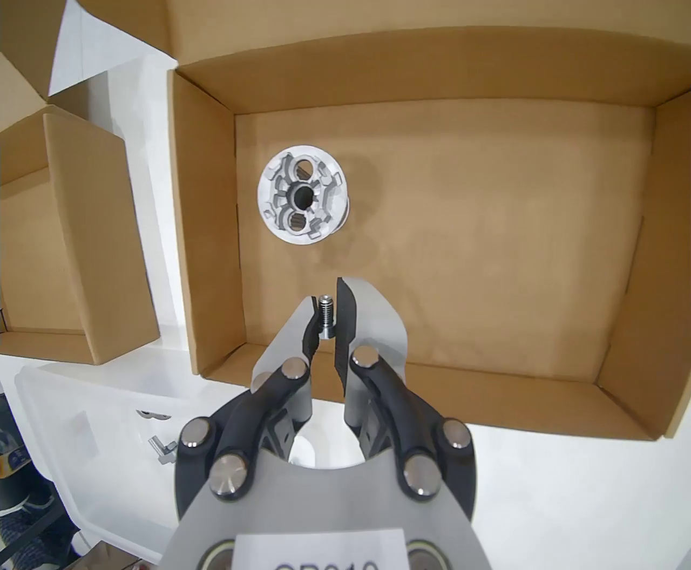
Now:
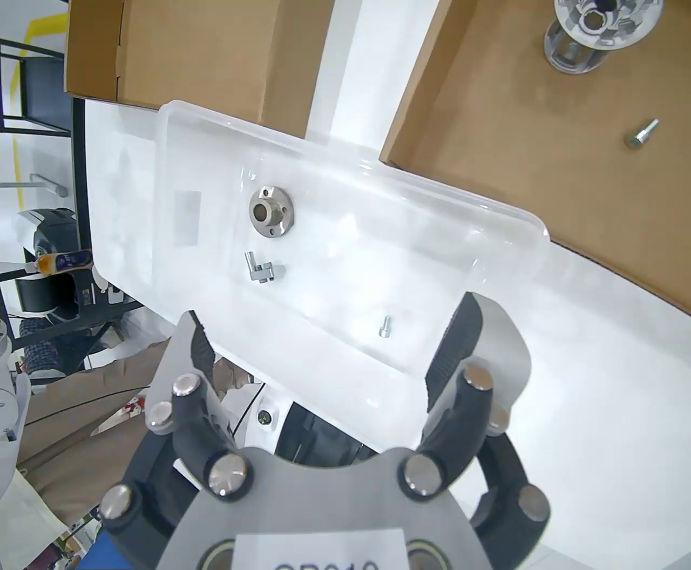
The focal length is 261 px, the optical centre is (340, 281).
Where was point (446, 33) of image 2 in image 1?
[202, 259]
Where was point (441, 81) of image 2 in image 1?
[236, 270]
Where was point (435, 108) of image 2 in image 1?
[245, 286]
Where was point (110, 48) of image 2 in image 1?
out of view
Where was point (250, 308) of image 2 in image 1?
hidden
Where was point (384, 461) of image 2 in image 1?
on the gripper
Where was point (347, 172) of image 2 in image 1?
hidden
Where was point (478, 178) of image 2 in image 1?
hidden
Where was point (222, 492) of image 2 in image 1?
on the gripper
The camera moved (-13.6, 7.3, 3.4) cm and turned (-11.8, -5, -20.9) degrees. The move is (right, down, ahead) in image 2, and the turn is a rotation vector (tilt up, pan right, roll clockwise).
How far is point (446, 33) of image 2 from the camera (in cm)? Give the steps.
Match in image 1: (202, 259)
Lens distortion: too large to triangulate
Depth by eye ≈ 15.6 cm
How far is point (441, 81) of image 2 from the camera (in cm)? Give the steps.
Match in image 1: (236, 270)
Lens distortion: too large to triangulate
Depth by eye ≈ 19.7 cm
